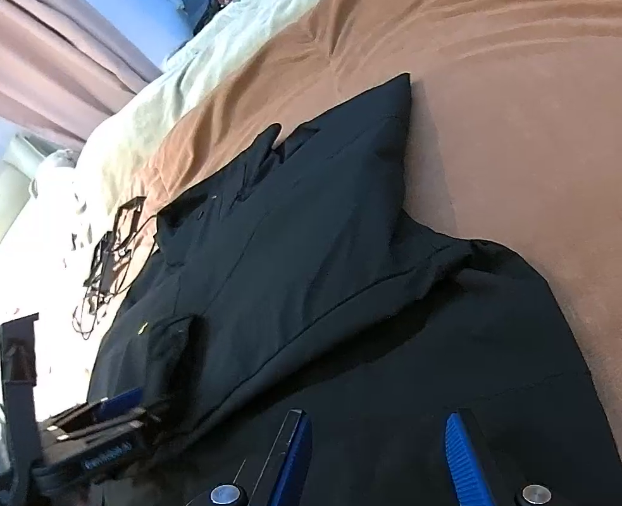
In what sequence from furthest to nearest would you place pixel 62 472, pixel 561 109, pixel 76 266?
pixel 76 266
pixel 561 109
pixel 62 472

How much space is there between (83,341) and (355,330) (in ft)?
2.60

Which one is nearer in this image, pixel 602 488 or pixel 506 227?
pixel 602 488

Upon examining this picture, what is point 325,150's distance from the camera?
1.032 ft

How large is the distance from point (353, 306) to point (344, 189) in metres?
0.08

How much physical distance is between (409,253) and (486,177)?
69mm

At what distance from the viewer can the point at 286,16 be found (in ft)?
2.26

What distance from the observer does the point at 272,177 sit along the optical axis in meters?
0.34

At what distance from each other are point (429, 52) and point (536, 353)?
32.8 cm

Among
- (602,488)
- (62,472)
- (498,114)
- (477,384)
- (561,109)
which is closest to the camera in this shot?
(602,488)

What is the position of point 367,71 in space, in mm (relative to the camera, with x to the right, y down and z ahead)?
(57, -210, 412)

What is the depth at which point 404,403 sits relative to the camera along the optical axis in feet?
0.47

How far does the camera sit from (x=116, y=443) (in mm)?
180

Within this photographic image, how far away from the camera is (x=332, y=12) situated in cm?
50.4

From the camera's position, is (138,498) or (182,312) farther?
(182,312)

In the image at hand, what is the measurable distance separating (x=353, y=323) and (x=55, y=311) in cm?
97.6

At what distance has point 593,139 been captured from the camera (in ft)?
0.53

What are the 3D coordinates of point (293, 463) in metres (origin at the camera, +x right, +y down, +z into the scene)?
(-0.006, 0.051, 0.086)

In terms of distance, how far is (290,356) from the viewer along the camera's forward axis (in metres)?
0.19

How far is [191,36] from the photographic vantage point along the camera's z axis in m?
1.68

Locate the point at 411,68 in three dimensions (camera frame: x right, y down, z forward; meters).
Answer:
(0.090, -0.186, 0.348)

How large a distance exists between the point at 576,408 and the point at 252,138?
522 mm

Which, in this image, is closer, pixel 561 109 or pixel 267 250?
pixel 561 109
